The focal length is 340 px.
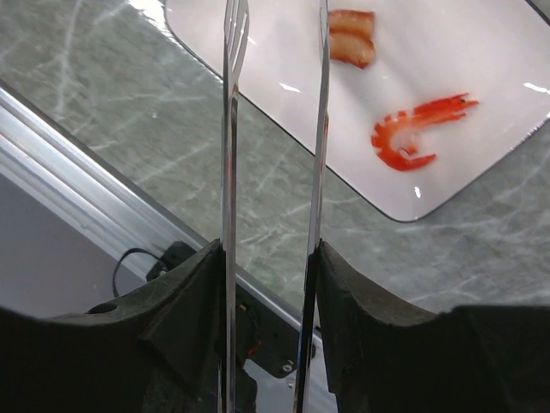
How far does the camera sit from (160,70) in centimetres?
28.2

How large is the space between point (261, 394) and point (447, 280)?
27.0 cm

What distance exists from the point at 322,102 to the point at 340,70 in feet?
0.086

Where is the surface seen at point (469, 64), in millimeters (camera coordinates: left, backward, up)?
(-126, -225, 94)

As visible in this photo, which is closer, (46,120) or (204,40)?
(204,40)

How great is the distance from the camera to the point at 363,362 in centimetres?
6.0

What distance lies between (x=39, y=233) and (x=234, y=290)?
0.769 feet

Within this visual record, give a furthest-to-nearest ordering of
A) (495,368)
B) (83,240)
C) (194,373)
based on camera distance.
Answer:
1. (83,240)
2. (194,373)
3. (495,368)

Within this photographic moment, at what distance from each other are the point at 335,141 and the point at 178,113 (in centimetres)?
14.0

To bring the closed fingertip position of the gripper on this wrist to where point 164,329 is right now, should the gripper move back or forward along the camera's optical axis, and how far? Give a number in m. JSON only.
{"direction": "back", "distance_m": 0.076}

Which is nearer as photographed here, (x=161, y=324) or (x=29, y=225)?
(x=161, y=324)

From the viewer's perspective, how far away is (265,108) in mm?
250

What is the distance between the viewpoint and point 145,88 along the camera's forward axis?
0.954 feet

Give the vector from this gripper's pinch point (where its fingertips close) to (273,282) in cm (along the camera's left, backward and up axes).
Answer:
(0.3, -20.5, -6.3)

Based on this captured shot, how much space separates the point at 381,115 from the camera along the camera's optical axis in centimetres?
25.3

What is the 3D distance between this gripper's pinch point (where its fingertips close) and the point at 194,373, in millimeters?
63

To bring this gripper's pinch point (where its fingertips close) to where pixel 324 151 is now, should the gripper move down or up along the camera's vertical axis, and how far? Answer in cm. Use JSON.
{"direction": "up", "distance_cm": 5.9}

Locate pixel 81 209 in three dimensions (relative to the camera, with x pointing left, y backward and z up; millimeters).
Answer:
(213, -357, -5)

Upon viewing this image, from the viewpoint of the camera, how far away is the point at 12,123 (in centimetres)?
32.9

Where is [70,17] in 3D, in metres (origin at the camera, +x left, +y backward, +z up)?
(0.174, -0.277, 0.155)

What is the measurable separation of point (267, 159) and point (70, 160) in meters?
0.202

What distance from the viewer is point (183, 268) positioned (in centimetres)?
10.8

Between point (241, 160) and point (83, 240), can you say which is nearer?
point (241, 160)

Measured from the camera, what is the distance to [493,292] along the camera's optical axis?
0.313 m

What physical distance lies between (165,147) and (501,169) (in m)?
0.286

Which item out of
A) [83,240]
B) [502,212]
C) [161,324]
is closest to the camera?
[161,324]

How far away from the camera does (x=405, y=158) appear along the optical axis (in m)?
0.257
